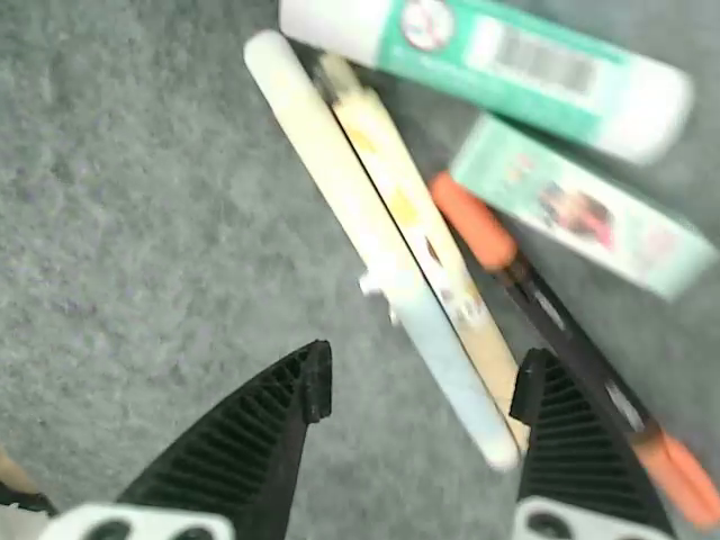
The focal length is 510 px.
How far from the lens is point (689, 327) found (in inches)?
5.59

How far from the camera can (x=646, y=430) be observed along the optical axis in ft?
0.490

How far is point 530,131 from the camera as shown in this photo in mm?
116

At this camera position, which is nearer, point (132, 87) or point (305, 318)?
point (132, 87)

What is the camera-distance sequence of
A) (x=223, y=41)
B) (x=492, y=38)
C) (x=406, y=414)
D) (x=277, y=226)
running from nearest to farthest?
(x=492, y=38)
(x=223, y=41)
(x=277, y=226)
(x=406, y=414)

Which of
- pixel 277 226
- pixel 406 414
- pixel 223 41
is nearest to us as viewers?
pixel 223 41

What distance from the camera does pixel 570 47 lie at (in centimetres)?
10.1

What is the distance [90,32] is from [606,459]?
15.0cm

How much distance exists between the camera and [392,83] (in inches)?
4.84

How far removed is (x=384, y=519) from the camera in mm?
200

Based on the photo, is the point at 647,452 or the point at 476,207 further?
the point at 647,452

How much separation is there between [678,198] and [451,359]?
72 millimetres

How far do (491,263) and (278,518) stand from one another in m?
0.078

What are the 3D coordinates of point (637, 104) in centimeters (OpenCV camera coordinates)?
(5.4, -3.4, 10.3)

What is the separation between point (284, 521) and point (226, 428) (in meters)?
0.021

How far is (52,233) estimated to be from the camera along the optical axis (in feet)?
0.516

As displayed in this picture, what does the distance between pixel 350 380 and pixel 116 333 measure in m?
0.082

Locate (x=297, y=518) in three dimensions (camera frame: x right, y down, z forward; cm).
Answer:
(-3.0, 10.1, 20.8)

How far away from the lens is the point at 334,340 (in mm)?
162

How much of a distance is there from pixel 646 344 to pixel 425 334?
0.063 meters

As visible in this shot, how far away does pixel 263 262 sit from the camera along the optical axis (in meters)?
0.152

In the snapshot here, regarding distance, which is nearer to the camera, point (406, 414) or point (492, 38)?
point (492, 38)

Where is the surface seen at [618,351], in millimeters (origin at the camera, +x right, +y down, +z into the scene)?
(72, 24, 149)
